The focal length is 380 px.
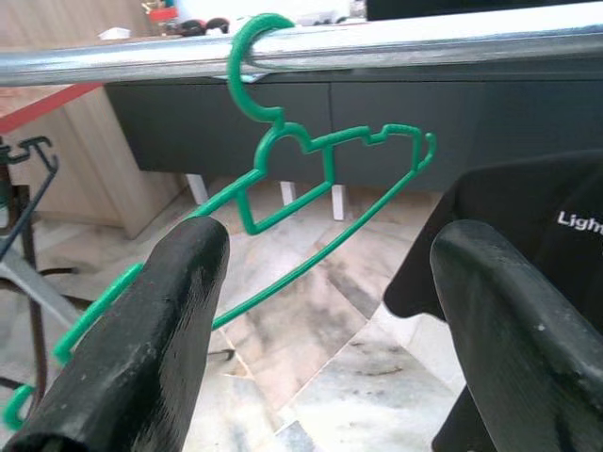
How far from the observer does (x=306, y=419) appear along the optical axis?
80.6 centimetres

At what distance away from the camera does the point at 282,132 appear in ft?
0.595

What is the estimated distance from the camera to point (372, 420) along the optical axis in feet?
2.593

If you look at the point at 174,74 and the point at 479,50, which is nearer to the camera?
the point at 479,50

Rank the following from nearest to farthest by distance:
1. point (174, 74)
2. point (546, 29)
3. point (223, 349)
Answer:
point (546, 29) < point (174, 74) < point (223, 349)

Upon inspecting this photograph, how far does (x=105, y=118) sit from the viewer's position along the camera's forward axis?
118.2 cm

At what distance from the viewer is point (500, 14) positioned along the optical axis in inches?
5.10

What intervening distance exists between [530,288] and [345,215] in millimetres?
1241

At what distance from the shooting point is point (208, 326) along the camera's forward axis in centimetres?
8.6

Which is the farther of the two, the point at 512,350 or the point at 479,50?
the point at 479,50

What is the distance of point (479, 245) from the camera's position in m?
0.083

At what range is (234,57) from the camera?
0.153 meters

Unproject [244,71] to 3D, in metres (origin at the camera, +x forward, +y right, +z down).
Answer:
(0.164, -0.025, -0.068)

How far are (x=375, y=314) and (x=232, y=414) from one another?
0.425m

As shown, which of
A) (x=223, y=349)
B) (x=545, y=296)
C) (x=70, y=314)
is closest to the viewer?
(x=545, y=296)

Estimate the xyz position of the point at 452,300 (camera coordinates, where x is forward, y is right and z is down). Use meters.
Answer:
(0.089, 0.036, 0.017)

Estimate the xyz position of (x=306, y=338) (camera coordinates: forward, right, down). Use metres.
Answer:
(0.962, 0.015, 0.283)

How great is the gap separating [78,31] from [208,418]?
110.2 cm

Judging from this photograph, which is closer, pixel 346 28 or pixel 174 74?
pixel 346 28

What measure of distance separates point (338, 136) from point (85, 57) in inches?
5.31

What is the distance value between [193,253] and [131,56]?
13.8cm

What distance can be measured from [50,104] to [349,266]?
84.4 cm

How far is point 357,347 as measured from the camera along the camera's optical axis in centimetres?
92.7
